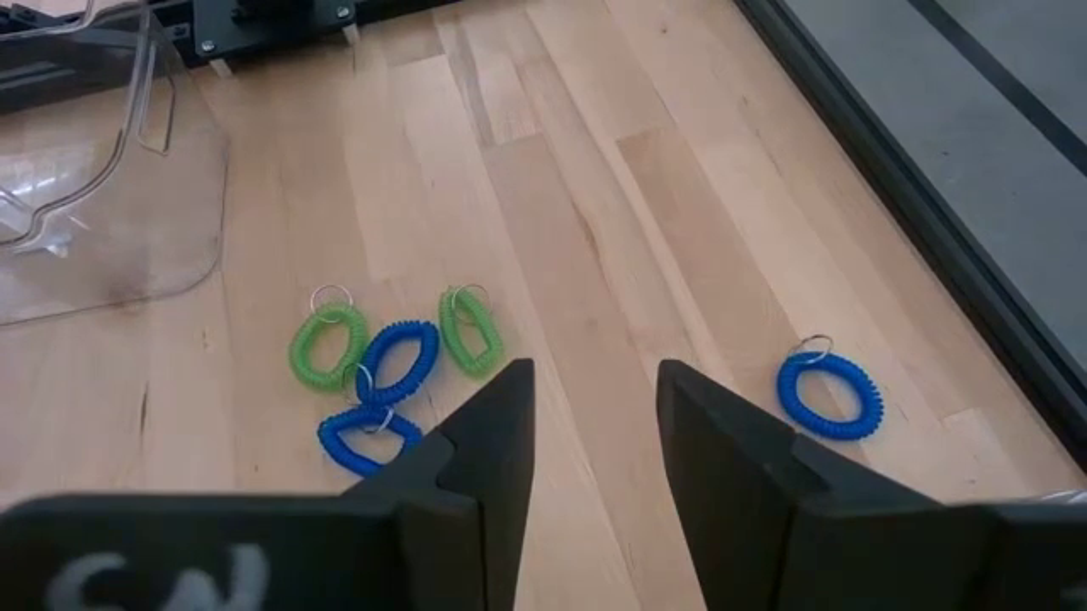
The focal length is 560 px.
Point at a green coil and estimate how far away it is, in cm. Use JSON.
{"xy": [333, 313], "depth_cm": 34.2}
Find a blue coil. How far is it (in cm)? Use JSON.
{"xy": [809, 362], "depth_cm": 31.4}
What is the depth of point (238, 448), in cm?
31.1
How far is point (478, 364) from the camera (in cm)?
32.4
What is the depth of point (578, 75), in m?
0.440
